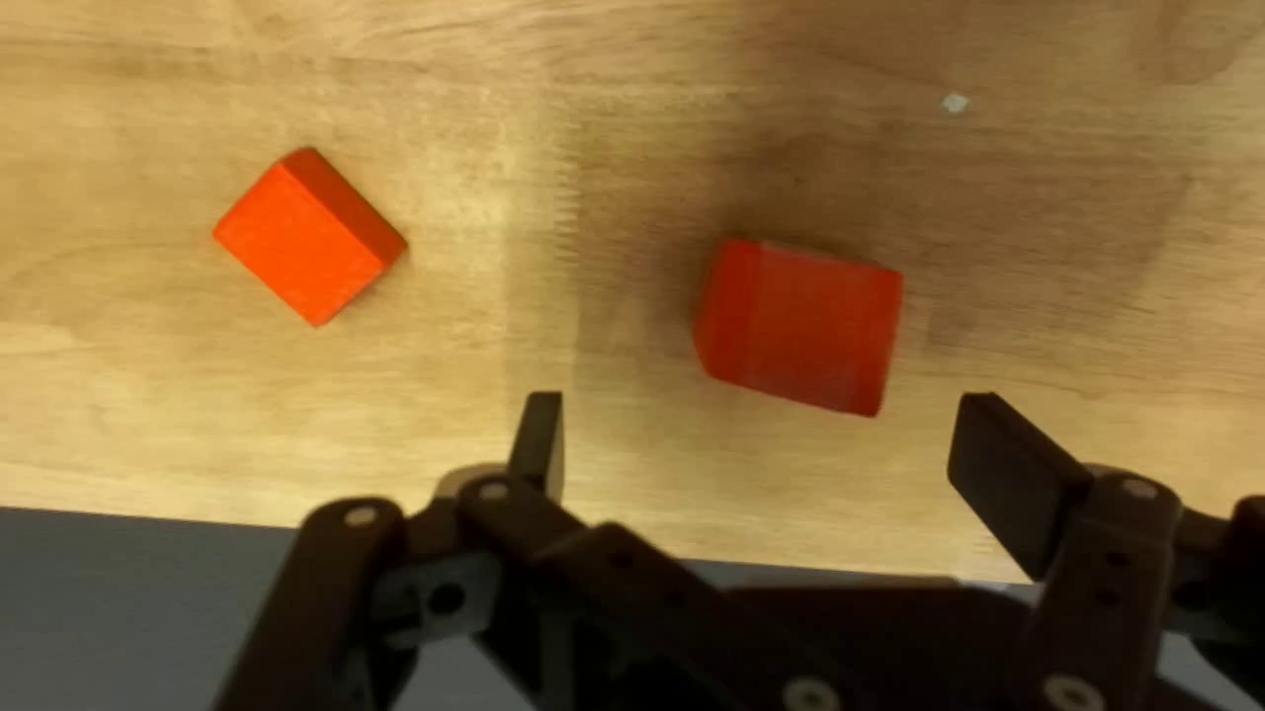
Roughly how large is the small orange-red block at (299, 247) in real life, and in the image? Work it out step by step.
Actual span ≈ 3.1 cm
Edge pixels: (263, 284), (356, 192)
Span in pixels = √((356 - 263)² + (284 - 192)²) = 131 px
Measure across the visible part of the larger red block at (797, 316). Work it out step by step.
Actual span ≈ 3.2 cm
Edge pixels: (780, 397), (811, 253)
Span in pixels = √((811 - 780)² + (397 - 253)²) = 147 px
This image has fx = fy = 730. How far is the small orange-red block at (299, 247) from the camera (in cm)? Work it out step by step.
Depth = focal length × actual span / span in pixels = 730 × 3.1 / 131 = 17.3 cm
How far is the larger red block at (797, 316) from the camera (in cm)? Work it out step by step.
Depth = focal length × actual span / span in pixels = 730 × 3.2 / 147 = 15.9 cm
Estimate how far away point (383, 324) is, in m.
0.199
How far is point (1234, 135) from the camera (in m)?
0.164
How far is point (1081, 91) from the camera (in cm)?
16.1
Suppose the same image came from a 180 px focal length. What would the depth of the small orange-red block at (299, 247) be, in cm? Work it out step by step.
Depth = focal length × actual span / span in pixels = 180 × 3.1 / 131 = 4.3 cm
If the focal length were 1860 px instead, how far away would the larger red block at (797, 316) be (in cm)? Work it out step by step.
Depth = focal length × actual span / span in pixels = 1860 × 3.2 / 147 = 40.5 cm
